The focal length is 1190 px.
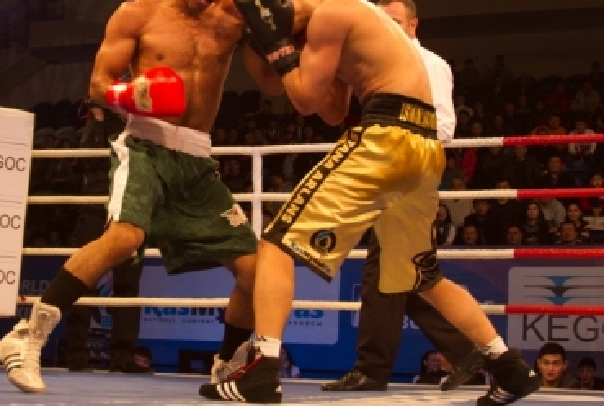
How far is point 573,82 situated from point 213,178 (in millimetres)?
8888

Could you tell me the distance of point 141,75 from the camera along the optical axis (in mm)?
2952

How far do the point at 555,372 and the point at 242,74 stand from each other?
29.8ft

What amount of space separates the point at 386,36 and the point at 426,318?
3.96 ft

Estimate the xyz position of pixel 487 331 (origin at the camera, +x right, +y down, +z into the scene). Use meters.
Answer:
(0.42, 0.30, 2.81)

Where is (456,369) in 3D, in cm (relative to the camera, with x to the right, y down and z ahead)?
(42, 45, 332)

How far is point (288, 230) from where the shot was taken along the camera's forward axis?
102 inches

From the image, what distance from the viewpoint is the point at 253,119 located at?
1074cm

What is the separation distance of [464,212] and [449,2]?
5.14m

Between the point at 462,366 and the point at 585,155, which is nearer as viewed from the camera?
the point at 462,366

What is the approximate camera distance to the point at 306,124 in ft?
35.2

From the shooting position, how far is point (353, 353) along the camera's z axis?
276 inches

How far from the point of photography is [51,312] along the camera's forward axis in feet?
9.03

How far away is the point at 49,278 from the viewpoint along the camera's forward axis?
8093 millimetres

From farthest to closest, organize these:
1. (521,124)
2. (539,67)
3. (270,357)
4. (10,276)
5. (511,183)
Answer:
(539,67)
(521,124)
(511,183)
(10,276)
(270,357)

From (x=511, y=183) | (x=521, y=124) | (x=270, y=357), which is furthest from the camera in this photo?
(x=521, y=124)

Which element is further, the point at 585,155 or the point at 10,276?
the point at 585,155

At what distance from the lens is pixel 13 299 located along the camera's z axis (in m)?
4.24

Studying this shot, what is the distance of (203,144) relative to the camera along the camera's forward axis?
303cm

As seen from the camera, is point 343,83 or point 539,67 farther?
point 539,67

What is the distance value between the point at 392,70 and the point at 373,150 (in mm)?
203

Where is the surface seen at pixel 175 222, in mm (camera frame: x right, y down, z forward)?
(-322, 50, 3016)

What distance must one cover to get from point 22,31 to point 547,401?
12.3m
